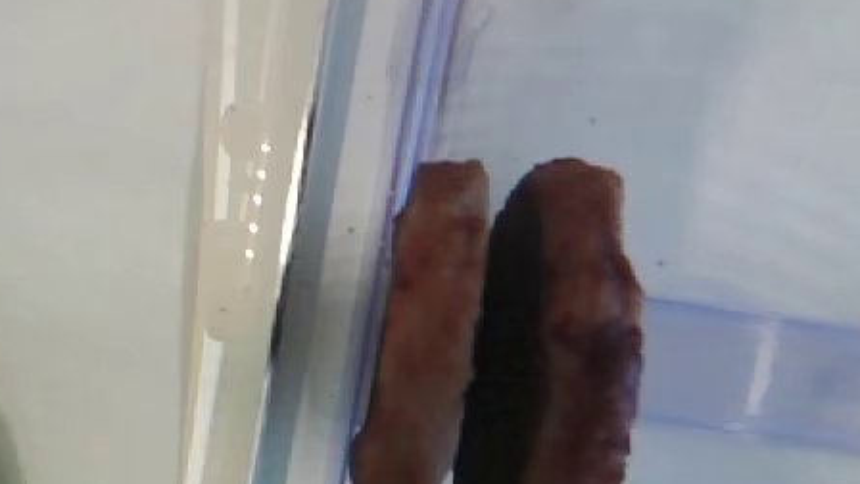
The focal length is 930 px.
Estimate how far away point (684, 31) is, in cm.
22.5
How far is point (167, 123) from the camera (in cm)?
22.4
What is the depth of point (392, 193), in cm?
23.2
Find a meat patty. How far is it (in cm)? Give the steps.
Location: (404, 446)
Endpoints: (378, 372), (464, 389)
Size in the image = √((464 − 378)² + (389 − 372)²) = 88 px
Physical size ≈ 1.4 cm
Depth = focal length × physical size ÷ size in the image = 930 × 1.4 ÷ 88 = 14.8 cm
